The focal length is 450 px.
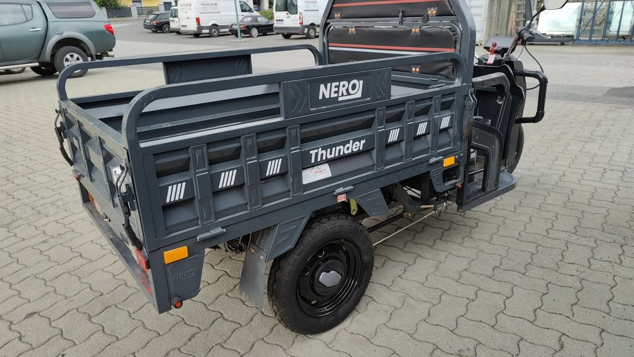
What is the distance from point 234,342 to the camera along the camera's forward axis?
2.82 metres

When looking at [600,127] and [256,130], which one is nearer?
[256,130]

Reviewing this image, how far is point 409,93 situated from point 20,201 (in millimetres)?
4365

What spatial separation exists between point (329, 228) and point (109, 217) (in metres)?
1.30

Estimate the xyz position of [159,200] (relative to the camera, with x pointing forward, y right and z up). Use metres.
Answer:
(2.05, -0.71, -0.10)

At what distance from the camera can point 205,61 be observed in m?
3.55

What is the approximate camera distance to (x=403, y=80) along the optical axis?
149 inches

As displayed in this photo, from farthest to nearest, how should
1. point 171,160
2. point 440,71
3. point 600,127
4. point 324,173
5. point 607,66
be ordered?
point 607,66 → point 600,127 → point 440,71 → point 324,173 → point 171,160

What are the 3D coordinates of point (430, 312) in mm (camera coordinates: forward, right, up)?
(3035, 760, -897)

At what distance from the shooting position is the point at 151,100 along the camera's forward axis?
6.38 ft

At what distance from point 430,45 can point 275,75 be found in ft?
5.37

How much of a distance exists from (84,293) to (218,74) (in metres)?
1.95

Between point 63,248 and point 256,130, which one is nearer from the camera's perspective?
point 256,130

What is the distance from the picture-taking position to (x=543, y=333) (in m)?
2.81

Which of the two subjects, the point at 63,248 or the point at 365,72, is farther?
the point at 63,248

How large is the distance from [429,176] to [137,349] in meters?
2.25

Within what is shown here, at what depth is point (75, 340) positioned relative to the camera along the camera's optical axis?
2859 mm

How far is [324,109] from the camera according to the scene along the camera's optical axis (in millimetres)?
2504

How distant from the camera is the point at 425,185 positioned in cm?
340

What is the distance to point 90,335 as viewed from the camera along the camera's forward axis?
9.52 feet

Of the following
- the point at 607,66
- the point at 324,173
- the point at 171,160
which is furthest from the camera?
the point at 607,66

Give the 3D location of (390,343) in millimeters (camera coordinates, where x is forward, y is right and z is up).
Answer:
(2770, 451, -1009)

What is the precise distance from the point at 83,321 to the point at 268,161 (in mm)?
1818
